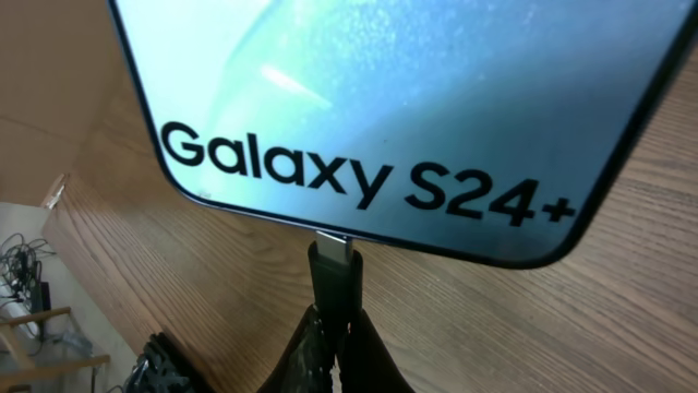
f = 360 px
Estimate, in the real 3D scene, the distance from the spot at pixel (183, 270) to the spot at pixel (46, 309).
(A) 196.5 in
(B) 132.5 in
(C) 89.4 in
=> (C)
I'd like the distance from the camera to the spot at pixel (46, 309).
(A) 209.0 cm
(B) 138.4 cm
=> (A)
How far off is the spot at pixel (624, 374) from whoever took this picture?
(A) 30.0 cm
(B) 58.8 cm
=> (A)
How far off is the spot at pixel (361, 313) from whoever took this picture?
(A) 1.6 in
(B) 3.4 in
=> (B)
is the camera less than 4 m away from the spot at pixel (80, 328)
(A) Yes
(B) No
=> (A)
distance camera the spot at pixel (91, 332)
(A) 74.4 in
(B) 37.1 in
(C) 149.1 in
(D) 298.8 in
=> (A)
